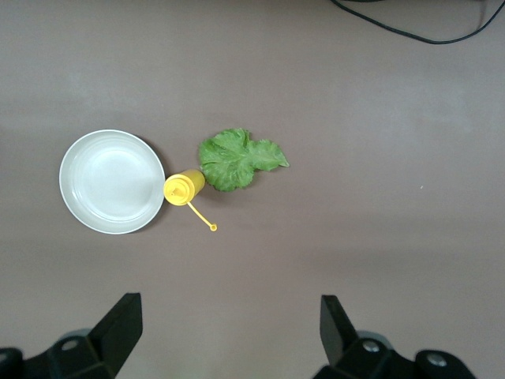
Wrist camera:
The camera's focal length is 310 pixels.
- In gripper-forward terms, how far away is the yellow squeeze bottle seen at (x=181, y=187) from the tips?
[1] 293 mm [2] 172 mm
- [1] 293 mm
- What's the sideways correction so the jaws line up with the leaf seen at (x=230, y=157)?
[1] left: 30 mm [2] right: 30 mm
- [1] left: 30 mm
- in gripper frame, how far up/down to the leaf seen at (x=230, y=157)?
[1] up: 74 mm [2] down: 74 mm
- [1] up: 74 mm
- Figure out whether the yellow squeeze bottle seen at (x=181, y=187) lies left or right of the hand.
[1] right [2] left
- [2] left
